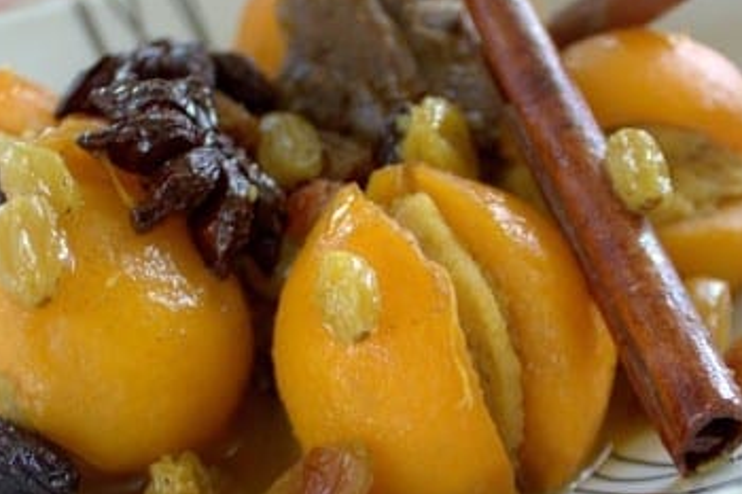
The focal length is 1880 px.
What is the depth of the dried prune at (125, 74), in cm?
28.5
